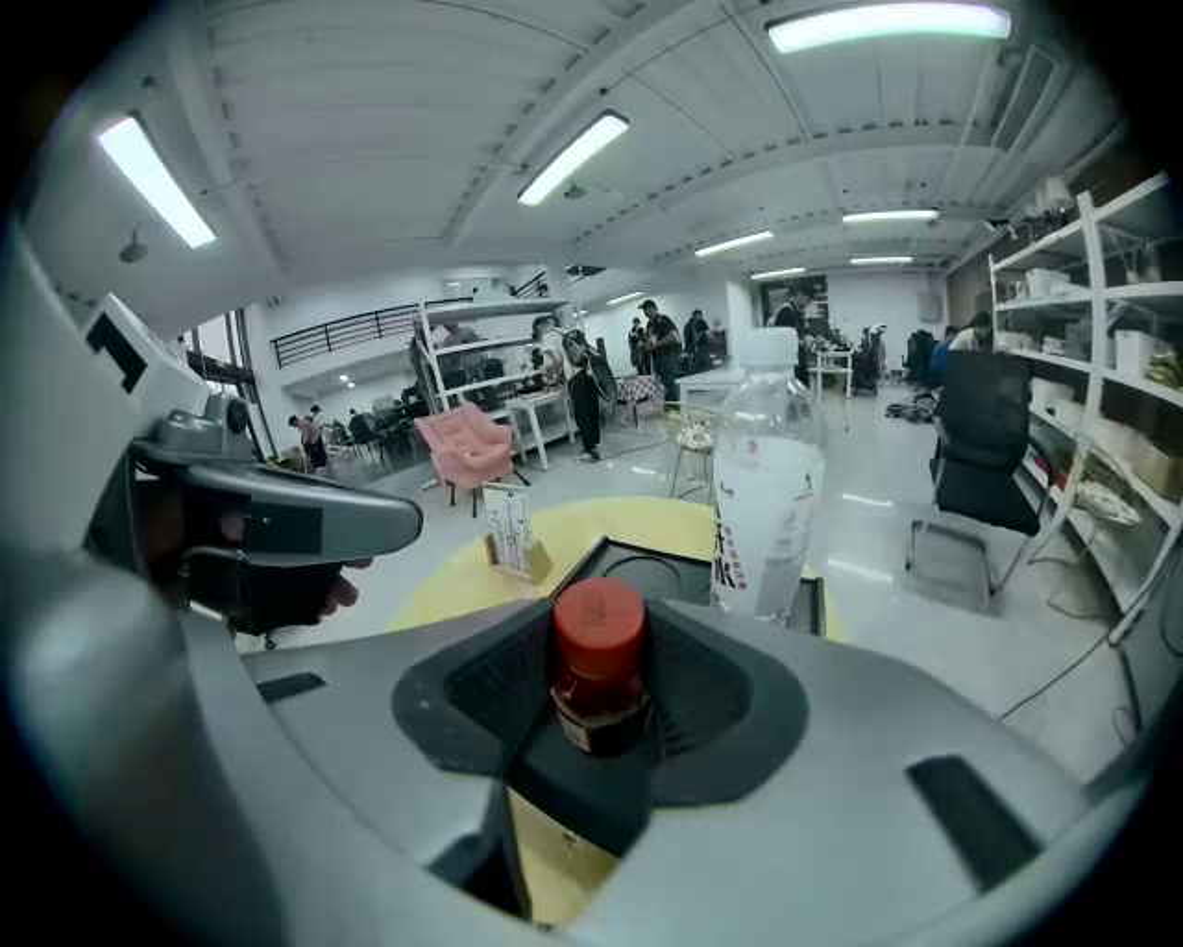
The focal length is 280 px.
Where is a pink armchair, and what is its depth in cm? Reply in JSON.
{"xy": [464, 452], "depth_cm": 236.2}
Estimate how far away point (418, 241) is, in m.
2.499
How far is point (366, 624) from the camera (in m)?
1.304
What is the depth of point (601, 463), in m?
2.864
